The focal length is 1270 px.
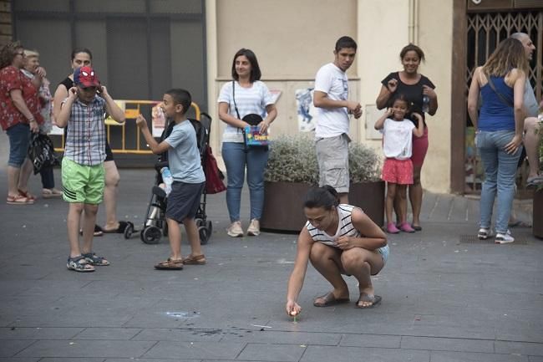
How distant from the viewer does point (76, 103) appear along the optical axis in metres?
10.4

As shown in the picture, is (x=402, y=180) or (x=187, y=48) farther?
(x=187, y=48)

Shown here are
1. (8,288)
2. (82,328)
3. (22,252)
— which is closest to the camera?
(82,328)

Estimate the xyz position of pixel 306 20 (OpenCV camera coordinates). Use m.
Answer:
(0.49, -2.26, 17.90)

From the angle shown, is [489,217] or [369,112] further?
[369,112]

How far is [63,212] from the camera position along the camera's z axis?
46.8 feet

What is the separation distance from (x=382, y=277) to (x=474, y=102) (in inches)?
108

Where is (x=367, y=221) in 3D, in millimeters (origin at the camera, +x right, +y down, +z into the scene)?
(623, 266, 8275)

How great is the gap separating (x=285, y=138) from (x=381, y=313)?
4.66 meters

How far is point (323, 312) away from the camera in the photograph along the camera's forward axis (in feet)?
28.0

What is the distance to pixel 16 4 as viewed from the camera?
60.1 ft

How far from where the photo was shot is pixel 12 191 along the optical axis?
14.9m

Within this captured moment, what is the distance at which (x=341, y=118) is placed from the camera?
1191 cm

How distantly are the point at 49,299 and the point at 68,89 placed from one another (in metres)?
2.99

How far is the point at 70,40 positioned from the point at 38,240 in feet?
22.2

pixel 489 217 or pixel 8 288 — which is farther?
pixel 489 217

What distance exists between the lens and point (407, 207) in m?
13.7

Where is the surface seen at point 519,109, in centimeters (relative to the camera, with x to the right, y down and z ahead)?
(223, -64, 1143)

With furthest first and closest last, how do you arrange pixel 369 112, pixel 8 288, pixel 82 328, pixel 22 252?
pixel 369 112 > pixel 22 252 > pixel 8 288 > pixel 82 328

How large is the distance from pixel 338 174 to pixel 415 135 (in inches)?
52.0

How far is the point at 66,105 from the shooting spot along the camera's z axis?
10216 millimetres

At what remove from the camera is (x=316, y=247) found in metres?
8.38

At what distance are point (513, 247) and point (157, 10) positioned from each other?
815cm
